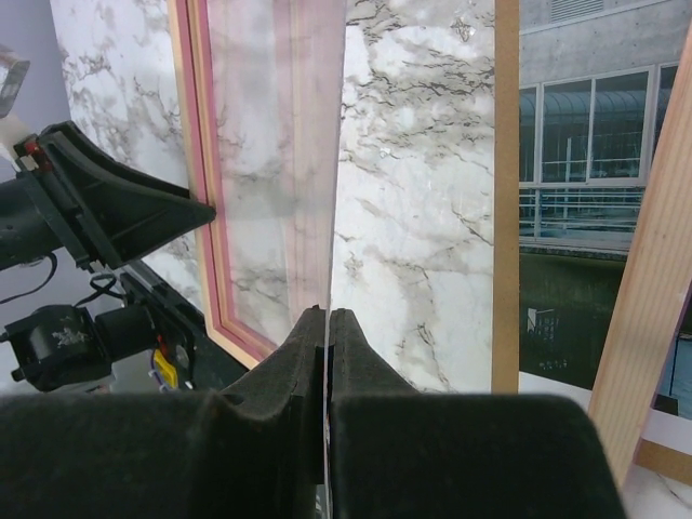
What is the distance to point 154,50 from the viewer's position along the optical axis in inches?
14.92

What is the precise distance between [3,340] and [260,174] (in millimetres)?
352

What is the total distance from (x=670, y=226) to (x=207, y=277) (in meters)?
0.338

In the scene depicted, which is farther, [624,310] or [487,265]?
[487,265]

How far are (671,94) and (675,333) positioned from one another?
78 mm

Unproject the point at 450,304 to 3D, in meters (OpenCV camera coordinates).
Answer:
(0.053, 0.022, 0.222)

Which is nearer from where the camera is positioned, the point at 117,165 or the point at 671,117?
the point at 671,117

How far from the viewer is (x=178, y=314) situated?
19.77 inches

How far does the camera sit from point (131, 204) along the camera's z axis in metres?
0.315

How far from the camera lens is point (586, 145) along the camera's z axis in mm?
155

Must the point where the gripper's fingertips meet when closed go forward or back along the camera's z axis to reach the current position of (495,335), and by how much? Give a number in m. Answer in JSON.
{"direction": "forward", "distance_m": 0.055}

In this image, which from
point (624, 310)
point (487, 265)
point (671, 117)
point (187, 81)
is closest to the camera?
point (671, 117)

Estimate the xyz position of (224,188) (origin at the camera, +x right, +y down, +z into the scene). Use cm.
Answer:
(-10.3, -6.1, 35.1)

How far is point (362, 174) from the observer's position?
0.242m

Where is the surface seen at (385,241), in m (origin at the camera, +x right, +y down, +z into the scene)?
(0.021, -0.012, 0.243)

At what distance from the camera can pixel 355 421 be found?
3.3cm

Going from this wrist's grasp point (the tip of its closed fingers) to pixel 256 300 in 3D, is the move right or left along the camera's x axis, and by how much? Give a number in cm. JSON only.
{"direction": "left", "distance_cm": 7.2}

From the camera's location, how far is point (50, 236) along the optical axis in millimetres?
302

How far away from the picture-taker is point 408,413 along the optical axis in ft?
0.108

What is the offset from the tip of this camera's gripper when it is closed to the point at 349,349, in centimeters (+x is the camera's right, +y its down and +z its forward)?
(0.6, 0.1, -4.8)

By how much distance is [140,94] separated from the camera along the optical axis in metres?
0.423

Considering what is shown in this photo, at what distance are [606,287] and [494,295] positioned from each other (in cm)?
4.8

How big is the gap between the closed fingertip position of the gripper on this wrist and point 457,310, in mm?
95

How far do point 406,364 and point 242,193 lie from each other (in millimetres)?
183

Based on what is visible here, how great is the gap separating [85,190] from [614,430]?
338 mm

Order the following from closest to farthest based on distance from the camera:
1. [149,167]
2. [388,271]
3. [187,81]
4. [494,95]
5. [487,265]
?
1. [494,95]
2. [487,265]
3. [388,271]
4. [187,81]
5. [149,167]

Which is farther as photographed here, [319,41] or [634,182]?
[319,41]
